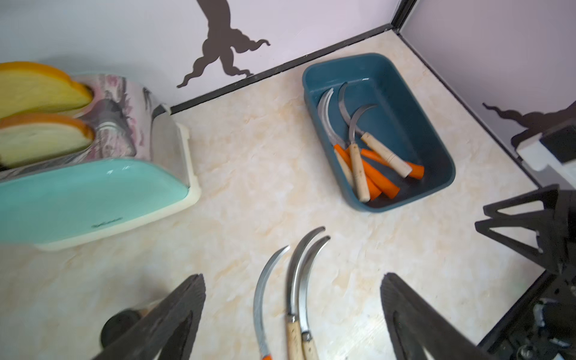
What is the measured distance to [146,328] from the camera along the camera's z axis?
6.7 cm

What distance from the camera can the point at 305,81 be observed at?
1.483 ft

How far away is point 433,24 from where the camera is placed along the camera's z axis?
63.6cm

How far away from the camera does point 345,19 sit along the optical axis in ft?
1.943

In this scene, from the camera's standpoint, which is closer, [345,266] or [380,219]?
[345,266]

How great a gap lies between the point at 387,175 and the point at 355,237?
0.520 feet

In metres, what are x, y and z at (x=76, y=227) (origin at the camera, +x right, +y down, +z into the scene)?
(-0.322, 0.078, 0.302)

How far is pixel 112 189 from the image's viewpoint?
256 mm

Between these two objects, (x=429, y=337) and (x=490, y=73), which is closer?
(x=429, y=337)

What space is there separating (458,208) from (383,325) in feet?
0.986

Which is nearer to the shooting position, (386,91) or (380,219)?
(380,219)

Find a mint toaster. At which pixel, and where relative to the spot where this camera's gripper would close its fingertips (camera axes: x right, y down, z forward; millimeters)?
(93,193), offset (-242, -26, 152)

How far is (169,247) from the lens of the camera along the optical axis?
0.375 meters

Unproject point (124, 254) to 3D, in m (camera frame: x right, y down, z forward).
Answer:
(-0.301, 0.139, 0.364)

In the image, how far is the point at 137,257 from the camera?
364mm

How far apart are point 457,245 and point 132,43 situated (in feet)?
2.460

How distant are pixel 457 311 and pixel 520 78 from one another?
1.887ft

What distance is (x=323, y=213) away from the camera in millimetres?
427
